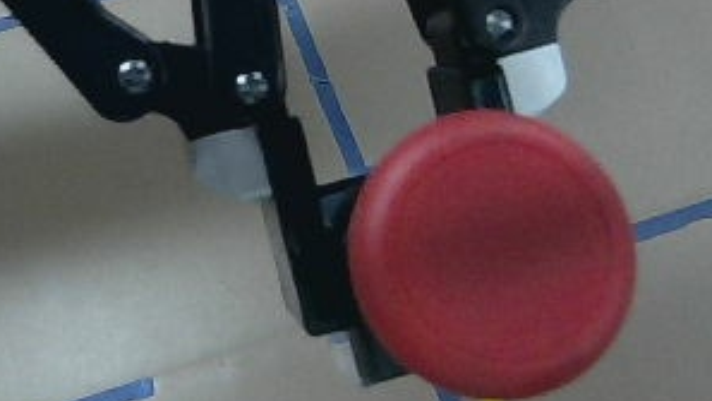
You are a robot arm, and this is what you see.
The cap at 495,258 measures 1.6 inches across.
